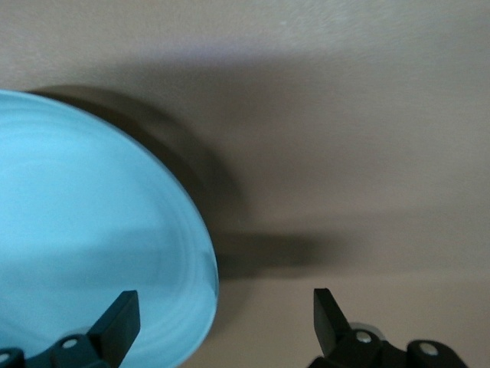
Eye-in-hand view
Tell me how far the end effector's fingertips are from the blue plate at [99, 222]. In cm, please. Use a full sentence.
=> The blue plate at [99, 222] sits 8.8 cm from the gripper's fingertips.
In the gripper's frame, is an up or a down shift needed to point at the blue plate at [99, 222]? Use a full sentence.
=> In the end effector's frame, the vertical direction toward the blue plate at [99, 222] is up.
